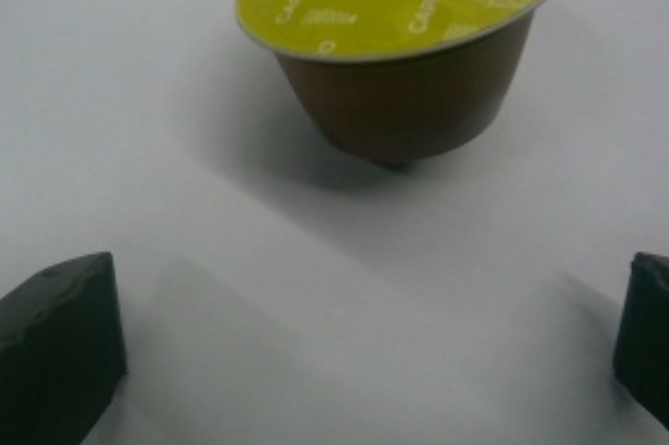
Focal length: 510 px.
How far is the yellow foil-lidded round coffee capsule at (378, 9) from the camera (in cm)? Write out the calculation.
Physical size ≈ 4.4 cm
Edges: (236, 9), (528, 9)
Size in the image = 528 − 236 = 292 px
Depth = focal length × physical size / size in the image = 510 × 4.4 / 292 = 7.7 cm
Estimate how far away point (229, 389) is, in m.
0.096
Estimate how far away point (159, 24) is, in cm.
12.1
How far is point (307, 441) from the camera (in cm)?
9.3
